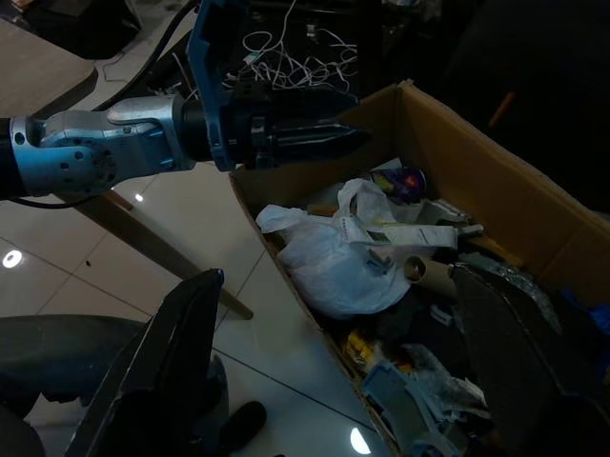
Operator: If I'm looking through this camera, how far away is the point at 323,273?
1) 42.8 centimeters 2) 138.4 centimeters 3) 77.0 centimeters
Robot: 1)
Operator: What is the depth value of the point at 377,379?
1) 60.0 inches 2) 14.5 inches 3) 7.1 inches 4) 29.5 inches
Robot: 2)
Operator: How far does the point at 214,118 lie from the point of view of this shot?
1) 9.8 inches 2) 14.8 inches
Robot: 1)
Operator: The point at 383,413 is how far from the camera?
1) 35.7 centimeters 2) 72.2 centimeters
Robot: 1)
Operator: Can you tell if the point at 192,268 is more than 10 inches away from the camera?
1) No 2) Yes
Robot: 2)
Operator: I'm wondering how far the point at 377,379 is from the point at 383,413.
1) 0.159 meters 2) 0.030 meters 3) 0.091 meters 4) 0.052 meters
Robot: 2)
